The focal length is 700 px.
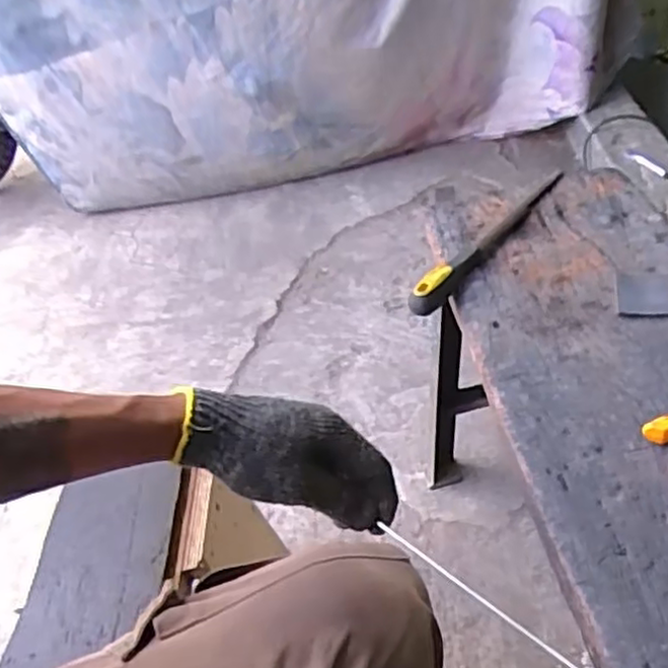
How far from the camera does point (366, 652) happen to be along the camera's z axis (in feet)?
1.20

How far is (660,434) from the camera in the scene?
0.48m

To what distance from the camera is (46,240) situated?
1.93 meters

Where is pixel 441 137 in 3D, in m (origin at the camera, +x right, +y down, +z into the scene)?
(0.306, -0.510, 1.907)

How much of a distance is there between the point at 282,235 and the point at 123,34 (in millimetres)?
486

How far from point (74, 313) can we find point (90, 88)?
0.46 metres

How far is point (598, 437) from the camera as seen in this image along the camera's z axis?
0.51 m

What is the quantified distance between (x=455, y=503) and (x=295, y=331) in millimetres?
550

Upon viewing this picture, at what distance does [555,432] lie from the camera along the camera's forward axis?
522 millimetres

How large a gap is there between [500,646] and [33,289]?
4.424 feet

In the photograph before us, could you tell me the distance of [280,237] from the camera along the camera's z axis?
171.7 centimetres

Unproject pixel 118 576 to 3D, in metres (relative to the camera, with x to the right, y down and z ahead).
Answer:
(-0.185, 0.222, 0.660)

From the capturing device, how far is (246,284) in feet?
5.15

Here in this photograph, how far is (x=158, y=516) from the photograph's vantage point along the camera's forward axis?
2.322ft

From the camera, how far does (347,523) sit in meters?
0.49

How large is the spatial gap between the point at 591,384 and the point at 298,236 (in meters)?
1.20

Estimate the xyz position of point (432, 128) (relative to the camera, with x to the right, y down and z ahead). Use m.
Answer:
(0.279, -0.527, 1.890)
